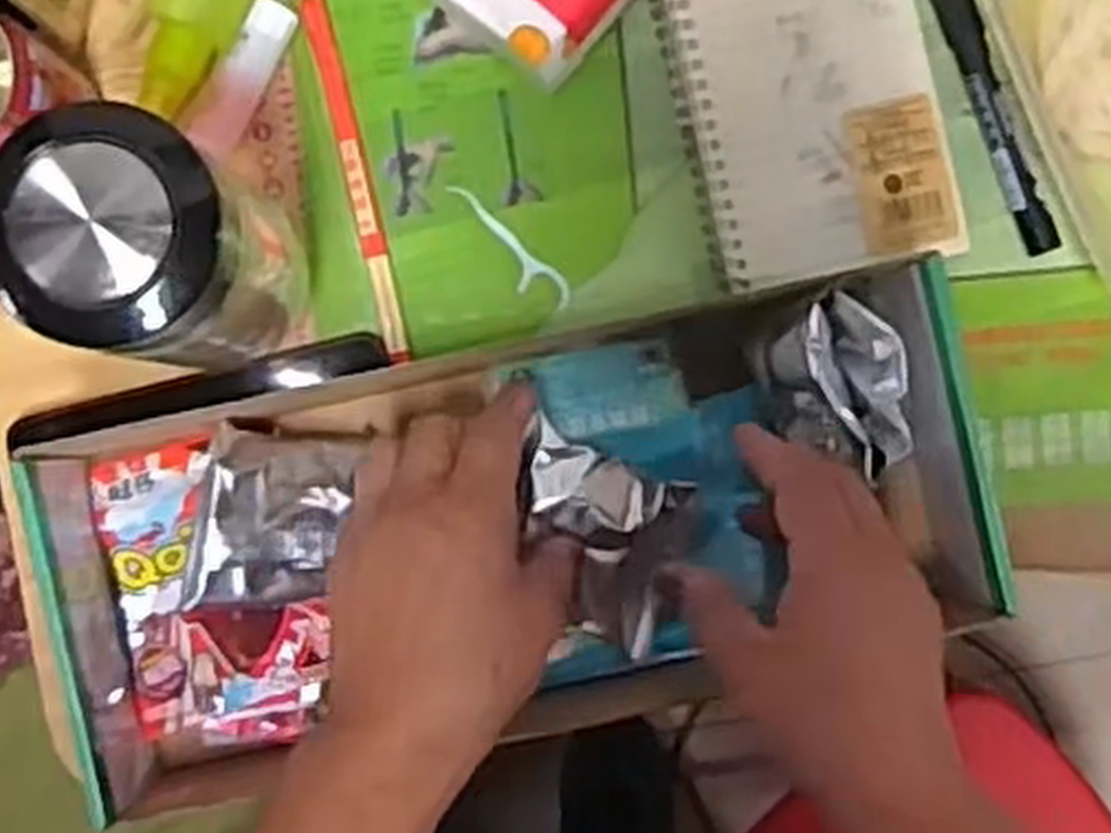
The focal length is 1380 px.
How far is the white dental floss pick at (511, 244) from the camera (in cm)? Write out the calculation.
Edge pixels: (446, 190), (569, 301)
Real span ~ 7.1 cm
Apparent span = sqrt((569 - 446)**2 + (301 - 190)**2) = 166 px
Depth = focal length * real span / apparent span = 1380 * 7.1 / 166 = 59.0 cm
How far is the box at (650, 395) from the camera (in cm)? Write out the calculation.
Edge pixels: (50, 620), (981, 440)
Real span ~ 38.1 cm
Apparent span = sqrt((981 - 50)**2 + (620 - 440)**2) = 948 px
Depth = focal length * real span / apparent span = 1380 * 38.1 / 948 = 55.5 cm
